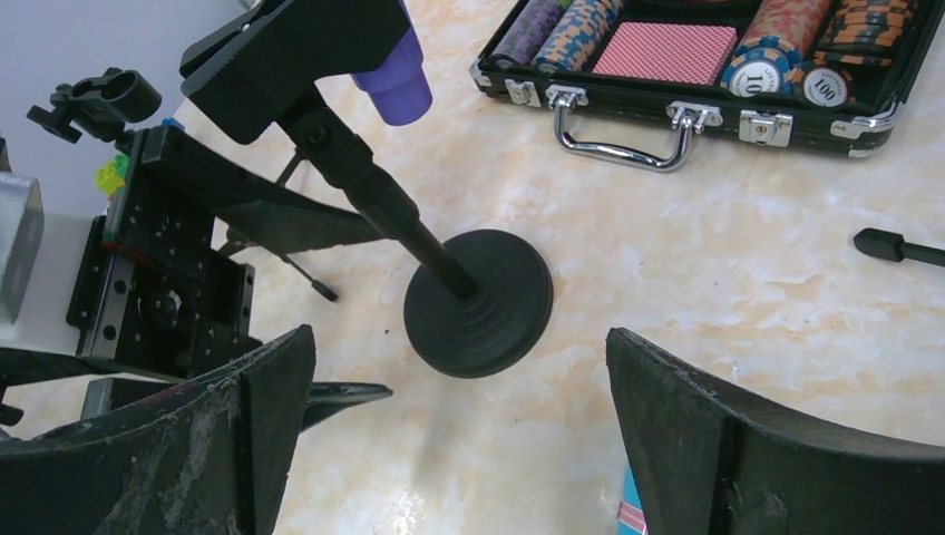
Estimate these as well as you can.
- Can you tell how far the black round-based stand at 474,334 is from the camera?
- 31.8 cm
- What lateral offset separates the black round-based stand at 474,334 from the gripper's fingertips?
- 0.5 cm to the right
